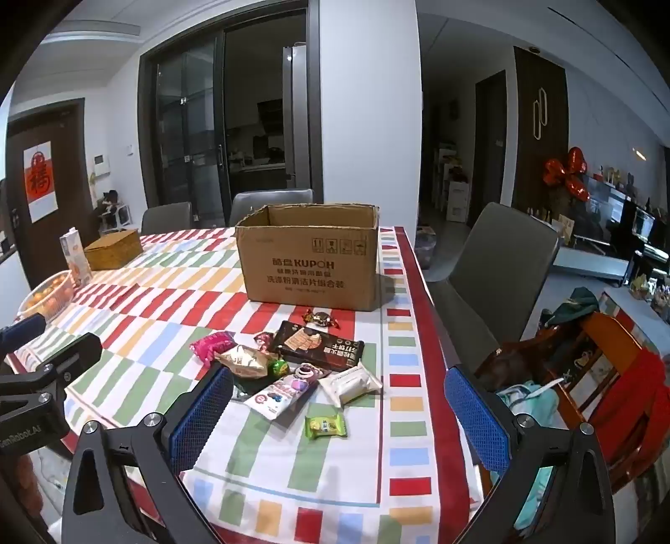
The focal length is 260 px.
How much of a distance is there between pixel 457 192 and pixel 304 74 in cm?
273.2

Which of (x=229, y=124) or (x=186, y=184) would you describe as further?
(x=229, y=124)

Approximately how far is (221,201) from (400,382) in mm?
1935

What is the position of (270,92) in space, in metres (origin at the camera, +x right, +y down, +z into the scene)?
(-0.989, -2.832, 2.853)

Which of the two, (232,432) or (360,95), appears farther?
(360,95)

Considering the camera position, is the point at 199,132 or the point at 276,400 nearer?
the point at 276,400

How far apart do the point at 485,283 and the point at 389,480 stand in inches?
28.73

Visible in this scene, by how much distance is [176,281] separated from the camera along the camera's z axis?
1.825 feet

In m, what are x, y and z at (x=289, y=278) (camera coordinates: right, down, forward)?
(-0.083, -0.016, 0.429)

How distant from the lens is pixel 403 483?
19.1 cm

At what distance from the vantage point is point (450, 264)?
2.262 meters

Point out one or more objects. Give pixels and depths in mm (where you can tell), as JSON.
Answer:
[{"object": "cluttered orange chair", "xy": [595, 368]}, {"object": "wrapped candy", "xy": [323, 318], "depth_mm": 407}, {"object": "dark flat pack", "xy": [318, 345], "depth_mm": 342}, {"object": "white pouch", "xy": [352, 383], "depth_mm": 282}, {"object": "pink packet", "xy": [212, 345]}, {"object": "small green packet", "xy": [327, 427], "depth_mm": 243}]

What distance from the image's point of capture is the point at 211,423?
0.080 m

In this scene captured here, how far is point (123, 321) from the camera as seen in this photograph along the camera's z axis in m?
0.412

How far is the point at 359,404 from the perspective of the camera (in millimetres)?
284

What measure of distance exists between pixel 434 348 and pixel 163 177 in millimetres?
2341

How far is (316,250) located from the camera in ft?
1.284

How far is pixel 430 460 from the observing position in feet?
0.688
